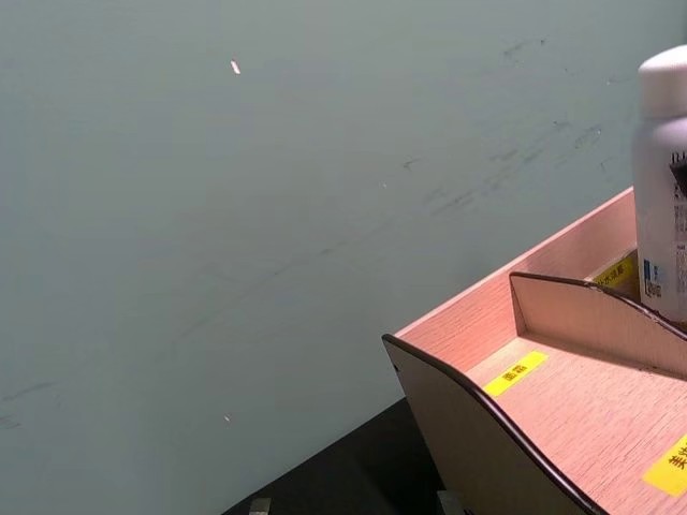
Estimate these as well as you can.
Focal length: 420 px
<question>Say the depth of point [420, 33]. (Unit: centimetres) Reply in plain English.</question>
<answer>The z-distance from the camera to point [420, 33] is 39.1 cm.</answer>
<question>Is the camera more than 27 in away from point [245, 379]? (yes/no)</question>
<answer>no</answer>
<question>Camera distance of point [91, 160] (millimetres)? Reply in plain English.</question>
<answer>From the lens, point [91, 160] is about 325 mm away.</answer>
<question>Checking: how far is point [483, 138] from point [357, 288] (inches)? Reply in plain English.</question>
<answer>Going straight from point [483, 138] to point [357, 288] covers 7.9 in.</answer>
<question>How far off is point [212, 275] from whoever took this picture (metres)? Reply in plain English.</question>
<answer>Point [212, 275] lies at roughly 0.371 m from the camera.</answer>
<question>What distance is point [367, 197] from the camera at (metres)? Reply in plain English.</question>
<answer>Measured from the camera, point [367, 197] is 0.405 m away.</answer>
